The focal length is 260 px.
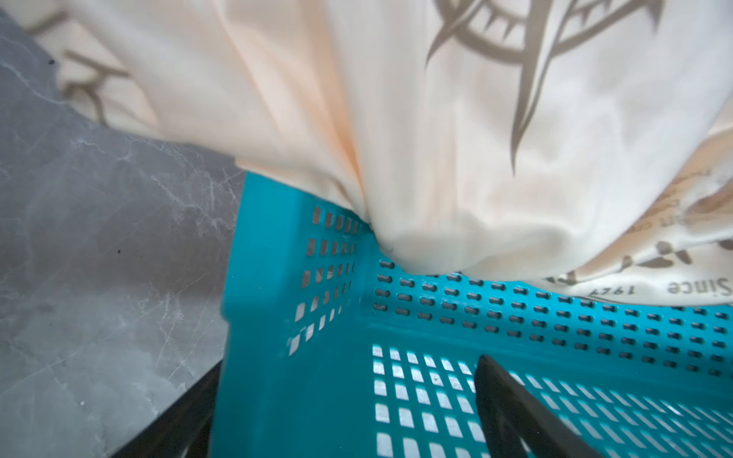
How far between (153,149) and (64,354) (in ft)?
0.47

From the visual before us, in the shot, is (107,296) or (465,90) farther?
(107,296)

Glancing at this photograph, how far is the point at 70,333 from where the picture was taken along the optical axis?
0.566 feet

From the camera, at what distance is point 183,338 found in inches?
6.78

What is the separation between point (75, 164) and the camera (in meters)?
0.18

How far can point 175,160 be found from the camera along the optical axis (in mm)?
178

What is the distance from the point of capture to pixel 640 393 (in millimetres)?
153

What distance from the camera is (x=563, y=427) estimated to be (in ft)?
0.21

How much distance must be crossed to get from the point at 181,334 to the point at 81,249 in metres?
0.09

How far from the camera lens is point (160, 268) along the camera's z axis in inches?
6.87

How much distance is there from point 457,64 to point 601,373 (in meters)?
0.21

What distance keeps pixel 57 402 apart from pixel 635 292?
1.142 feet

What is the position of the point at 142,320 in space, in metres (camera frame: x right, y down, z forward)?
(-0.146, 0.060, 0.173)

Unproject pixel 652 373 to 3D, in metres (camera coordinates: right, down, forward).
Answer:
(0.191, 0.090, 0.166)

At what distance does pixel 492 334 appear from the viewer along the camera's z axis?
0.543 feet

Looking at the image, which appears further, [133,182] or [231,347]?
[133,182]

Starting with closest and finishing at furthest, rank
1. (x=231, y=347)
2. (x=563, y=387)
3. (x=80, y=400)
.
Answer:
1. (x=231, y=347)
2. (x=563, y=387)
3. (x=80, y=400)

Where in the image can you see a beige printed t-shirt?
[456, 138]
